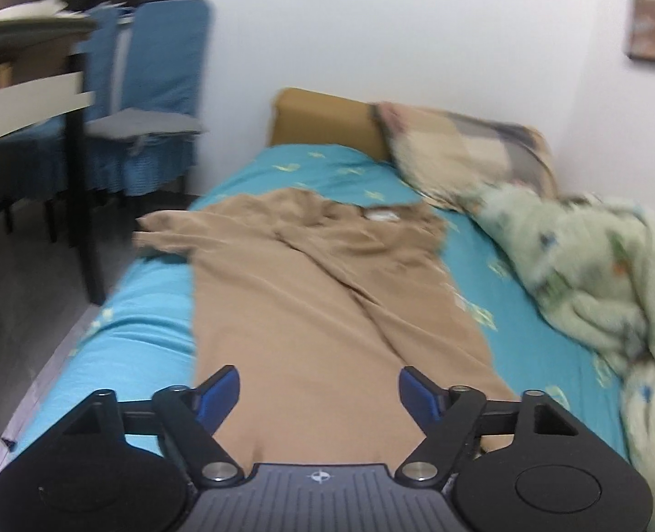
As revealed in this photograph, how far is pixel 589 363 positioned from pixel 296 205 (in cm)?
57.2

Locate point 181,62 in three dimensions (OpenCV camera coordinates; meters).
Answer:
(-0.538, -0.774, 1.030)

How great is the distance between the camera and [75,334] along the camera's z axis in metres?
0.72

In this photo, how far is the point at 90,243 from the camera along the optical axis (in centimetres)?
73.8

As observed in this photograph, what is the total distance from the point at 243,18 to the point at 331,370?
1.27m

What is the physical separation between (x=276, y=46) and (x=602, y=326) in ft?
4.16

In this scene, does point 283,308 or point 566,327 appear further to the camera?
point 566,327

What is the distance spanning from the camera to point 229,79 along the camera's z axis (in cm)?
112.0

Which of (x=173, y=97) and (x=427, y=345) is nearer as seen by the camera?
(x=427, y=345)

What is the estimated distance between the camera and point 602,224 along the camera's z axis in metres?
0.46

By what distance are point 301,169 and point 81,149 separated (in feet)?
1.76

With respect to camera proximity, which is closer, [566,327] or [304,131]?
[566,327]

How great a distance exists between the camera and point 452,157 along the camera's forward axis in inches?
36.15

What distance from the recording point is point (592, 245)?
1.497ft

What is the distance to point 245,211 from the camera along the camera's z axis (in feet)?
1.72

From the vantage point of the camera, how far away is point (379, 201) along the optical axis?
2.472 ft

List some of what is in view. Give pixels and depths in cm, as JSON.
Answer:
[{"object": "turquoise bedsheet", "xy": [144, 337], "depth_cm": 29.3}]

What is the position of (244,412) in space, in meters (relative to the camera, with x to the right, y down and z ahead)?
(-0.064, 0.112, 0.240)
